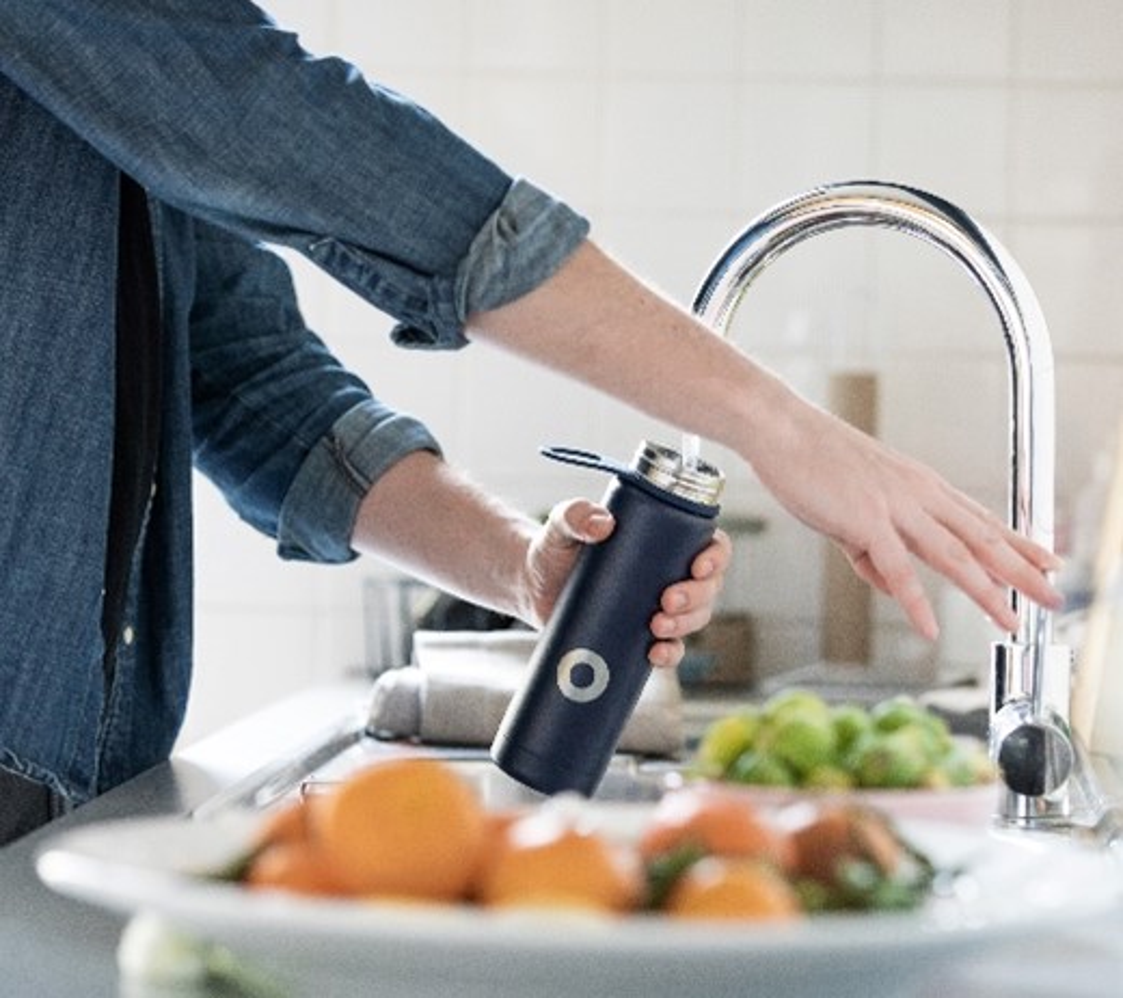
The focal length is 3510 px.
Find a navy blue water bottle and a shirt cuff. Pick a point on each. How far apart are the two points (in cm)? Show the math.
Navy blue water bottle: pixel (605, 623), depth: about 228.0 cm
Shirt cuff: pixel (506, 260), depth: about 213.4 cm
Offset in the image plane: about 23.4 cm
Depth offset = 228.0 - 213.4 = 14.6 cm
Distance = sqrt(offset in the image plane^2 + depth offset^2) = sqrt(23.4^2 + 14.6^2) = 27.6 cm
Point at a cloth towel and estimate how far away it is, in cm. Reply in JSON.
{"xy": [486, 690], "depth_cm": 296.9}
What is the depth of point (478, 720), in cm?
296.1
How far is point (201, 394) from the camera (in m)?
2.817
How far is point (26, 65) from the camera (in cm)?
223.8
